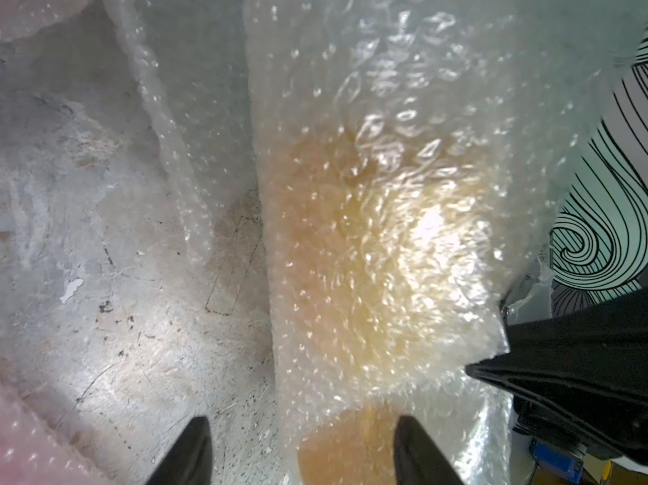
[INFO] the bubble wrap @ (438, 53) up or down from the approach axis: up
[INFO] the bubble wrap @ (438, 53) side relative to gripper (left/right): right
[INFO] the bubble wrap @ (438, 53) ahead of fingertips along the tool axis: 0.04 metres
